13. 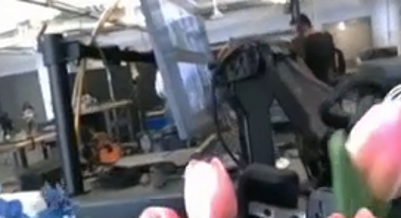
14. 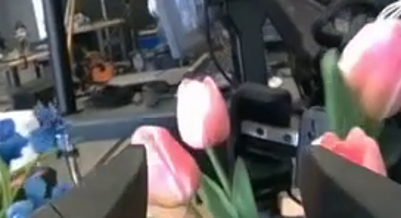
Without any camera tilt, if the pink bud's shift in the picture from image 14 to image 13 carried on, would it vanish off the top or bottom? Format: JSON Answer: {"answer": "bottom"}
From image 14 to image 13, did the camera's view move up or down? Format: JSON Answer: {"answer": "up"}
